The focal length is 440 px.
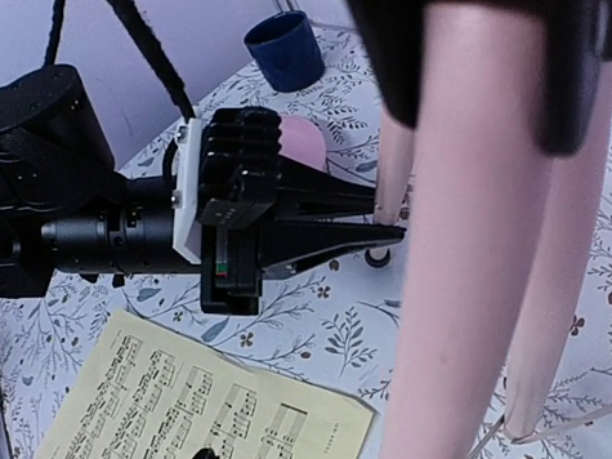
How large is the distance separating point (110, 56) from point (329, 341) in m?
0.575

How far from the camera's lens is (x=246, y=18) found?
73.3 centimetres

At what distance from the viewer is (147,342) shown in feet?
1.284

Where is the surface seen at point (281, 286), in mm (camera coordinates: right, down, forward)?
(-21, 49, 377)

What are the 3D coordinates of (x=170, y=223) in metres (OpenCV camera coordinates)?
(-0.069, -0.003, 0.218)

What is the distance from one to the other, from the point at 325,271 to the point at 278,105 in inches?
11.32

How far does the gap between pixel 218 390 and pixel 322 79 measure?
41.8 cm

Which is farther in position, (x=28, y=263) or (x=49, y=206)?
(x=28, y=263)

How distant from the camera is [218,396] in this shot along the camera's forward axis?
1.084 feet

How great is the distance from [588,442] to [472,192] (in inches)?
10.18

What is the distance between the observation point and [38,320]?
1.626 feet

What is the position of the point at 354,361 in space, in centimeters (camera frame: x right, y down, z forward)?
(3.5, 9.6, 30.8)

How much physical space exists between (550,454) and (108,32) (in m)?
0.752

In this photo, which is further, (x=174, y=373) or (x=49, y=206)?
(x=174, y=373)

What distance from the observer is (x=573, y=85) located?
0.134 feet

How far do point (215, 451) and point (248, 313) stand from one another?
5.75 inches

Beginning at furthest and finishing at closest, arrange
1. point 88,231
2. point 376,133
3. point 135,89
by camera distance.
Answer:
point 135,89
point 376,133
point 88,231

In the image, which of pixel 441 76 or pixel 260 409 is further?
pixel 260 409

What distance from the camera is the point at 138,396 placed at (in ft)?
1.181

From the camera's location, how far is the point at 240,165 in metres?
0.137

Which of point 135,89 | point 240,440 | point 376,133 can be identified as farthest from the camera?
point 135,89

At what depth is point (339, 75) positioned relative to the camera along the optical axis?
1.838ft

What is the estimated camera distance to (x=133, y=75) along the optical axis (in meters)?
0.662
